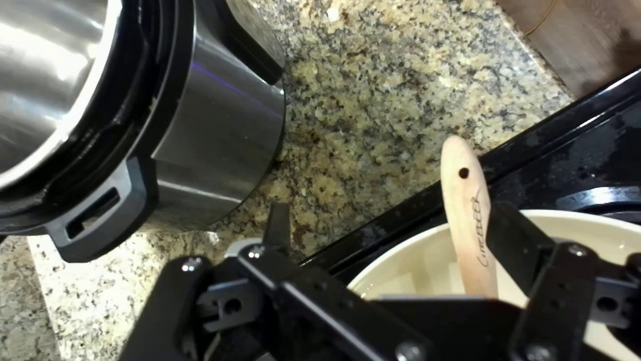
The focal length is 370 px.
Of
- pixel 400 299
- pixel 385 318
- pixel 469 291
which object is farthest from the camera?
pixel 469 291

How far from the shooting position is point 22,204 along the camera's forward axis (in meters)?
0.209

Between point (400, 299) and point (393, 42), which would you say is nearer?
point (400, 299)

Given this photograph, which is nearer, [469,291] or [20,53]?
[469,291]

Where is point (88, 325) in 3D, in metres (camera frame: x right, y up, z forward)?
(-0.274, -0.169, 0.429)

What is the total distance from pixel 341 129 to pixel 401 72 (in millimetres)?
79

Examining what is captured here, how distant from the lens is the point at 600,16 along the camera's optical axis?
1.093m

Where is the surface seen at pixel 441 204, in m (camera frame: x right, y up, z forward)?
(0.089, -0.017, 0.275)

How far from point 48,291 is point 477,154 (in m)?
0.517

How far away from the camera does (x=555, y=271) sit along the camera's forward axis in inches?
3.95

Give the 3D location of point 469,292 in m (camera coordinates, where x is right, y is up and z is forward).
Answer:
(0.079, -0.060, 0.199)

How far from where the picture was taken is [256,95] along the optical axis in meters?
0.295

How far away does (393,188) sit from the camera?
0.347 meters

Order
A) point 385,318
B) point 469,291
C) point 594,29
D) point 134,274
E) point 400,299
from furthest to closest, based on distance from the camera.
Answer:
point 594,29, point 134,274, point 469,291, point 400,299, point 385,318

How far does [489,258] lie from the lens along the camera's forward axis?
19.3 cm

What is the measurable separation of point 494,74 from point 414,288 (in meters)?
0.208

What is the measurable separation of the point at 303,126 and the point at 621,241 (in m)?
0.273

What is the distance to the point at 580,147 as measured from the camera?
25.9cm

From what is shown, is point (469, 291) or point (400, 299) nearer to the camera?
point (400, 299)

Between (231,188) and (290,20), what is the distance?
0.674 ft

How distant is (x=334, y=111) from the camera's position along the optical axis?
374 mm

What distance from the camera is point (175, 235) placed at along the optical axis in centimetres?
41.2

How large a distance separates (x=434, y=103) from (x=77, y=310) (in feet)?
1.527
